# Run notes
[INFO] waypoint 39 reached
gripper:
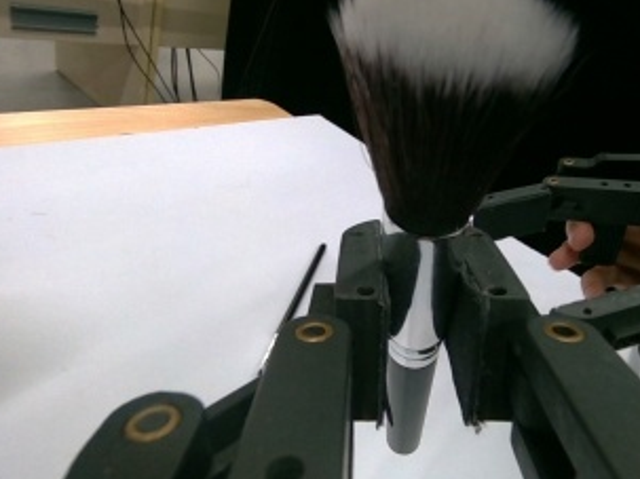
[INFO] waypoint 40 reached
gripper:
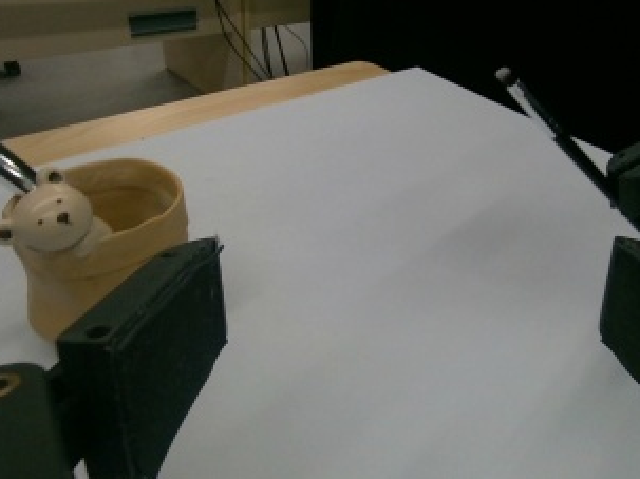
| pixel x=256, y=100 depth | 55.7 cm |
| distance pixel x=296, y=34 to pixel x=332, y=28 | 56.8 cm |
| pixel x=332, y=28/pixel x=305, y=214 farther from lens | pixel x=332, y=28 |
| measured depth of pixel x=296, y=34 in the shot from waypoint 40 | 196.9 cm |
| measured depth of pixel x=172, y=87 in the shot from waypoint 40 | 195.5 cm |
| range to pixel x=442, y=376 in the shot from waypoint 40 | 25.5 cm |
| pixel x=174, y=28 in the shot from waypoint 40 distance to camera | 147.4 cm |
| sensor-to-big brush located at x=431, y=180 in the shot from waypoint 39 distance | 7.4 cm |
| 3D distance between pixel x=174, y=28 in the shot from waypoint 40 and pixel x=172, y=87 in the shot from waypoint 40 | 50.6 cm |
